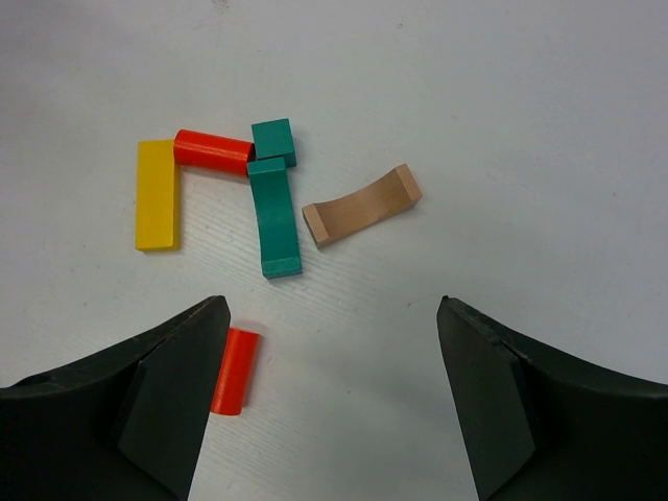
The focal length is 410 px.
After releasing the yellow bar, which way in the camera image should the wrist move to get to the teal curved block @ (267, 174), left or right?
right
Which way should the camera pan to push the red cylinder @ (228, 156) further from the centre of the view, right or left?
right
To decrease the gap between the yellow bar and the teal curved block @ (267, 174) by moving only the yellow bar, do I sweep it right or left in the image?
right
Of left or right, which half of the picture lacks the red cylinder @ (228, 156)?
right
